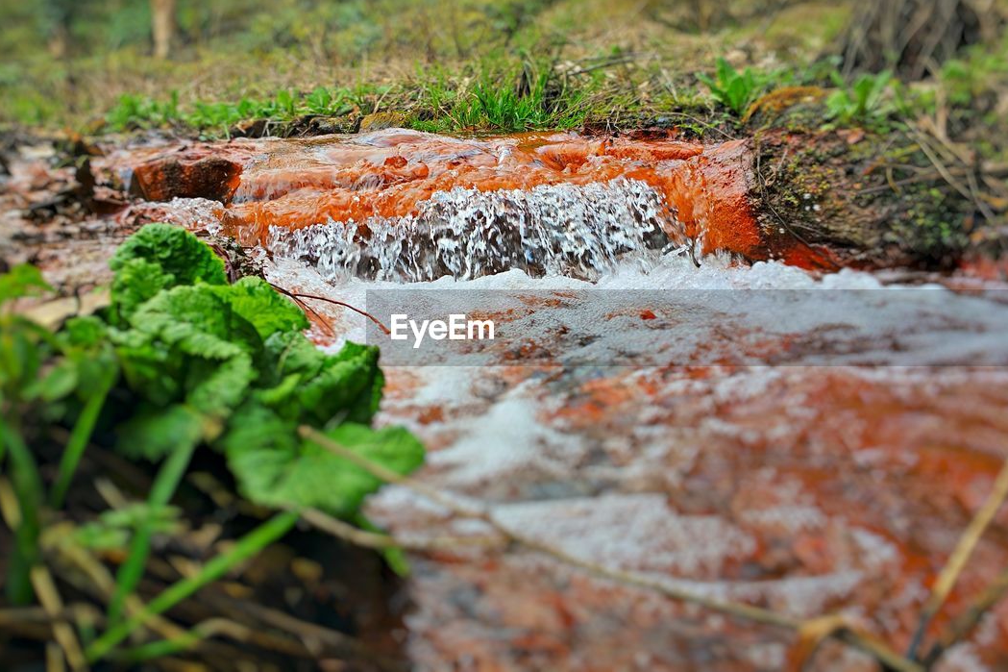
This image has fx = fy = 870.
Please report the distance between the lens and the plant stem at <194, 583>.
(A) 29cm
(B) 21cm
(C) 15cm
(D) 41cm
A
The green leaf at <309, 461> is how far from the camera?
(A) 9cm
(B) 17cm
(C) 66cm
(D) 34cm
D
